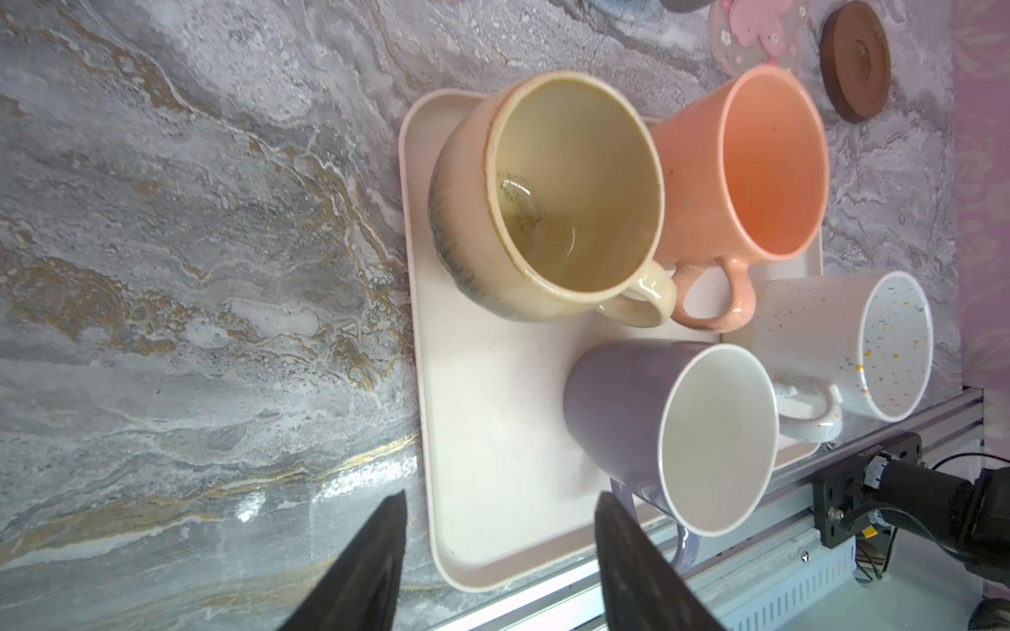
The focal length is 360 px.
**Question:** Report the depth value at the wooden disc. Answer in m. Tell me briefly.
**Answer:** Around 0.365m.

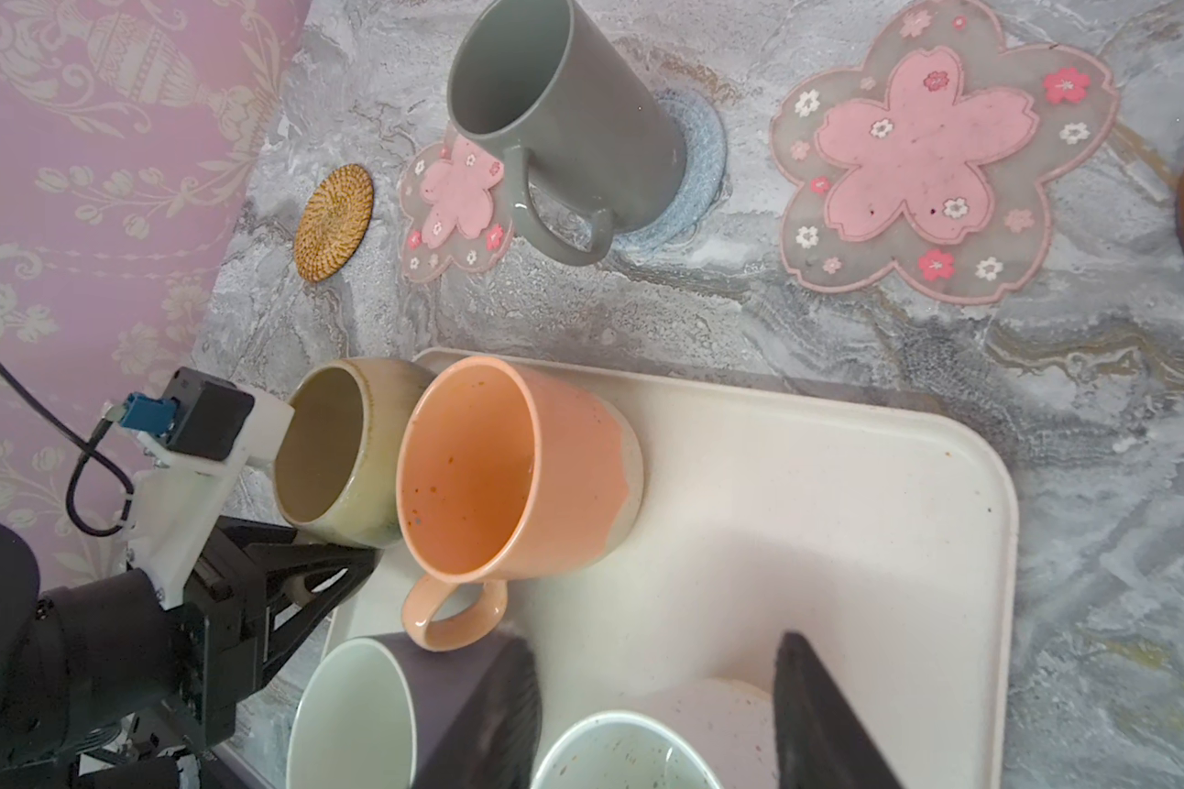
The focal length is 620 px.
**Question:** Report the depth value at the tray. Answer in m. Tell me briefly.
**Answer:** Around 0.276m.

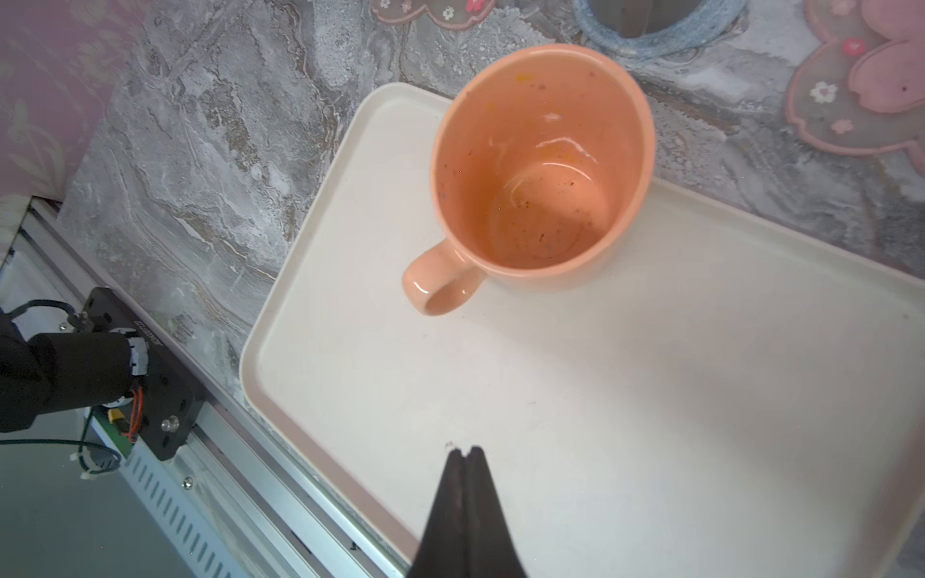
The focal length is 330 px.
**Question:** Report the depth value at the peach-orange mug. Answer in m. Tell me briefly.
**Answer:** Around 0.203m.

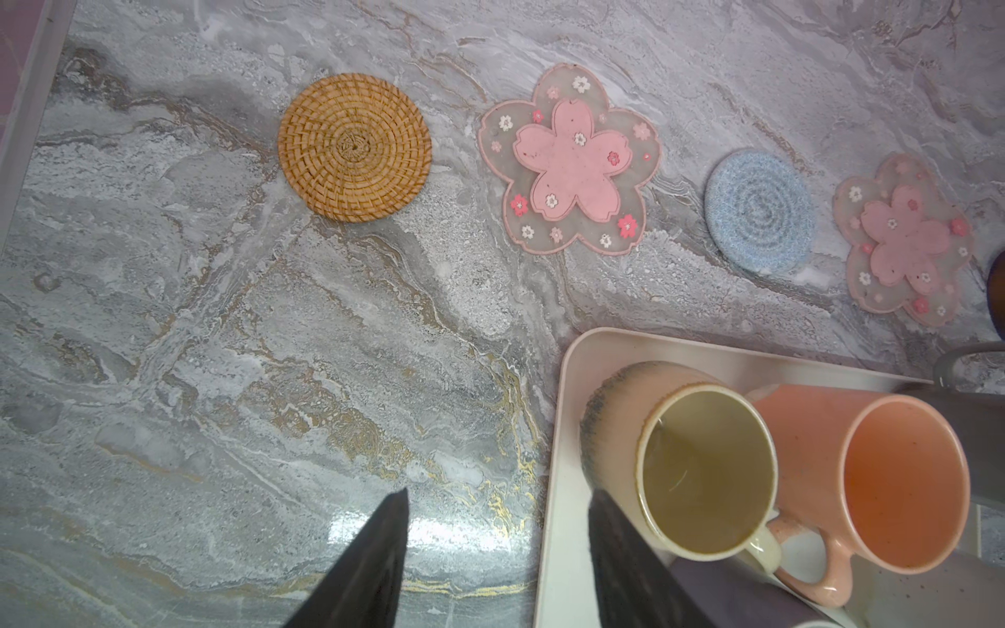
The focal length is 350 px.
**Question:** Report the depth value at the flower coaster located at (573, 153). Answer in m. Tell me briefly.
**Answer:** Around 0.291m.

